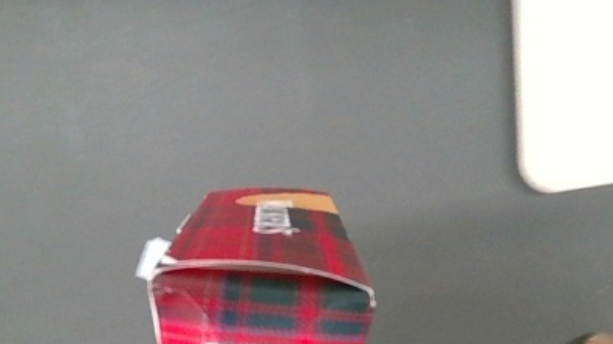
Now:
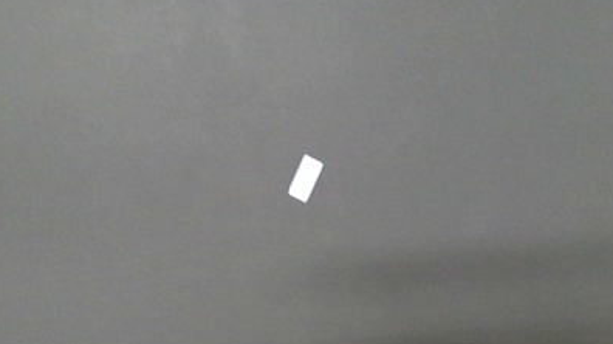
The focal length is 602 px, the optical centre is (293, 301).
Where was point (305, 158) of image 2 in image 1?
[155, 238]
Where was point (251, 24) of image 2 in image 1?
[91, 119]
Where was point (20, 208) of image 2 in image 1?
out of view
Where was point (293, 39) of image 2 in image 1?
[132, 132]
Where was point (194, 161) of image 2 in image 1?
[50, 246]
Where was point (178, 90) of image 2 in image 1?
[28, 182]
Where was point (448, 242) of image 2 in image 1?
hidden
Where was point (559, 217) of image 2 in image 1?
[391, 277]
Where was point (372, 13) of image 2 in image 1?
[203, 106]
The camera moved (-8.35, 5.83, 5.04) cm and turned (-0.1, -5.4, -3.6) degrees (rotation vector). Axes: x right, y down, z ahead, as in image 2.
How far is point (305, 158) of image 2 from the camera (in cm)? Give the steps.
In image 1: (155, 238)
Lens distortion: small
Without the rotation = (155, 238) rotated by (0.1, 5.4, 3.6) degrees = (218, 231)
Parallax in x = 218 - 305 = -87 px
Pixels from centre = 218 - 293 = -75 px
Depth = (focal length * move right - pixels from centre * move ahead) / parallax = (602 * (-8.35) - (-75) * 5.04) / (-87) = (-5026.7 - (-378)) / (-87) = -4648.7 / (-87) = 53.4 cm
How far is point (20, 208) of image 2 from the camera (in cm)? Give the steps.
In image 1: out of view, so can't triangulate
Estimated depth ~ 55.4 cm
